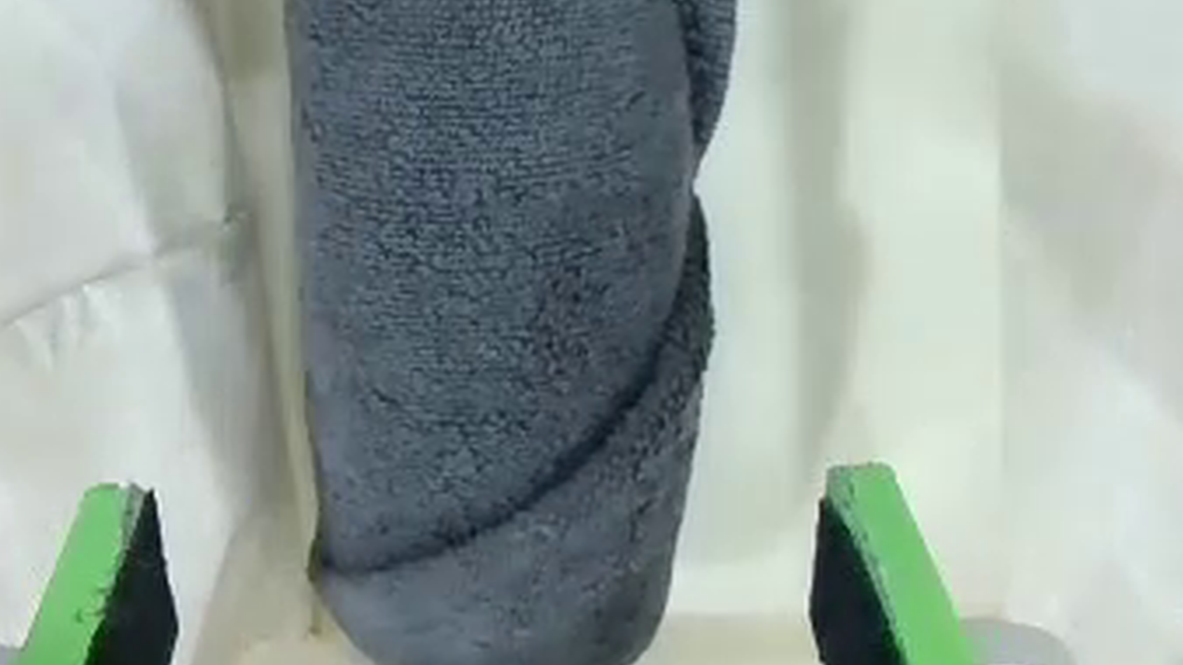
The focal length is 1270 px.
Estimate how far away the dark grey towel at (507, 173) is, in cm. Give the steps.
Real span ≈ 7.8 cm
Edge pixels: (295, 173), (698, 173)
Apparent span = 698 - 295 = 403 px
Distance from the camera = focal length × real span / apparent span = 1270 × 7.8 / 403 = 24.6 cm
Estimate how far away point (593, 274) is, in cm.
23.6
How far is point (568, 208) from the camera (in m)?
0.23
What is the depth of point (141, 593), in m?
0.13
